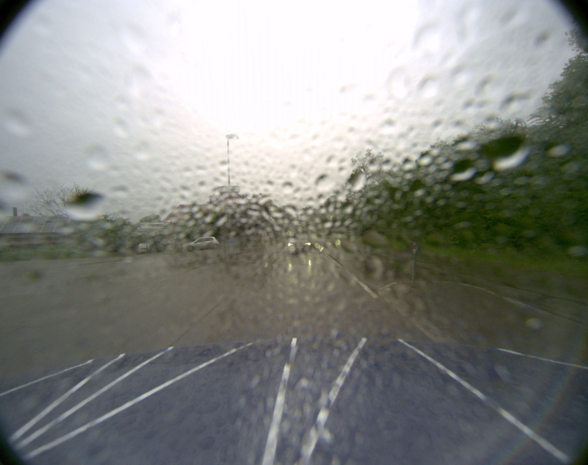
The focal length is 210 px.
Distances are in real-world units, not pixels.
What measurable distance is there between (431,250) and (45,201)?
39145 millimetres

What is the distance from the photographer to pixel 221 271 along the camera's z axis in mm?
8911

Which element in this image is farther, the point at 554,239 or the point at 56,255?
the point at 56,255

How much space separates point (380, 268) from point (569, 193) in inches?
292

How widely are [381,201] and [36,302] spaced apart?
2620cm

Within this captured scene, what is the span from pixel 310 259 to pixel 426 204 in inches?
333

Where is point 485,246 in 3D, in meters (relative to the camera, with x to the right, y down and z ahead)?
(9.11, 0.56, 9.87)

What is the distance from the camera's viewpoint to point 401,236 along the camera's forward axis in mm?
17634

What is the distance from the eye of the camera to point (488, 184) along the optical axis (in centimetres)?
1115

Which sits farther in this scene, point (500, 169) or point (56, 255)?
point (56, 255)

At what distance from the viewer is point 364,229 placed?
29.1 meters

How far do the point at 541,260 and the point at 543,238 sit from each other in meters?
0.90

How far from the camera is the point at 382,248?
17.9 metres

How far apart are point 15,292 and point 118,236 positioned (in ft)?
57.0

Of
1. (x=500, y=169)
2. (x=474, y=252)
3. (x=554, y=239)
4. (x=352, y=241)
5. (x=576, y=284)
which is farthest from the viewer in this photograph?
(x=352, y=241)

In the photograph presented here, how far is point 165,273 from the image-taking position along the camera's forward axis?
8858 millimetres

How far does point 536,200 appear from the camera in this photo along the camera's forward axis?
862 centimetres

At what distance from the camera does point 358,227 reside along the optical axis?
99.7 feet

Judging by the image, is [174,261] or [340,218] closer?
[174,261]

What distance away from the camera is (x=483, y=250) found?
9.93 meters

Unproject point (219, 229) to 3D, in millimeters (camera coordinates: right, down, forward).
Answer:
(-9841, -660, 26957)

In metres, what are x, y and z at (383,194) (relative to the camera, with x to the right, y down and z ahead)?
(9.03, -4.15, 21.05)

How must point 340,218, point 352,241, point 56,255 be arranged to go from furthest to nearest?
point 340,218, point 352,241, point 56,255
